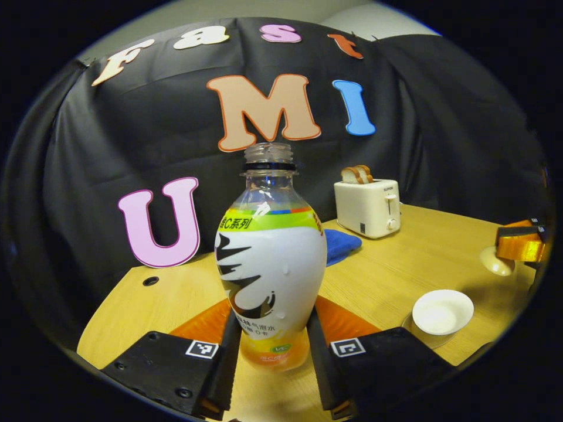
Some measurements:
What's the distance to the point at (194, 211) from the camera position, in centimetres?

51.3cm

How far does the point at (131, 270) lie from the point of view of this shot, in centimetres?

45.1cm

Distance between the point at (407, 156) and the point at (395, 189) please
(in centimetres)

51.5cm

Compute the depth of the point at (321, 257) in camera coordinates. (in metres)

0.090m

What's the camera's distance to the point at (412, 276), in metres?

0.270m

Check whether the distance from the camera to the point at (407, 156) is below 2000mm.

Yes

